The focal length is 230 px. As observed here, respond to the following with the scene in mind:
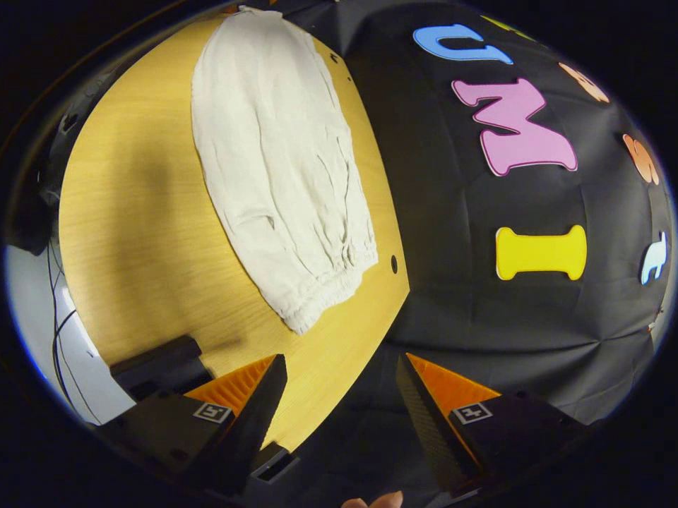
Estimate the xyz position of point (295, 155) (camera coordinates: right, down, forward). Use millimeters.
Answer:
(-55, -143, 260)

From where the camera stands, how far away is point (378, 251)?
1.582 ft

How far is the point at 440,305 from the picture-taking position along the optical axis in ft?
2.24

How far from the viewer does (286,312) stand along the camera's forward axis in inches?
8.25

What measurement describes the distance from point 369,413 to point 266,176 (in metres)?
0.70

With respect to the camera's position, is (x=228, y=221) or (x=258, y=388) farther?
(x=228, y=221)

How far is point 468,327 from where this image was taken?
62.4 centimetres

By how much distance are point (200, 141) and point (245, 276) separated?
139 millimetres

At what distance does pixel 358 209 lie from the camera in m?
0.41

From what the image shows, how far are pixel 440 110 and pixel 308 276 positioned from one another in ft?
2.04

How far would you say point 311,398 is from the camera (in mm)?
218

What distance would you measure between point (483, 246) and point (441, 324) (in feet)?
1.04

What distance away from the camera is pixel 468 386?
0.09 m

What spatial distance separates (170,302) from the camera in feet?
0.38

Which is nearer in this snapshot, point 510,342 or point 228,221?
point 228,221

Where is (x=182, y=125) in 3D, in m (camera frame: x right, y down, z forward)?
(-0.127, -0.121, 0.122)

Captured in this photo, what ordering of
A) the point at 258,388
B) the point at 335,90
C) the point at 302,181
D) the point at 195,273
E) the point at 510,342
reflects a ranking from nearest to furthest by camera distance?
1. the point at 258,388
2. the point at 195,273
3. the point at 302,181
4. the point at 335,90
5. the point at 510,342
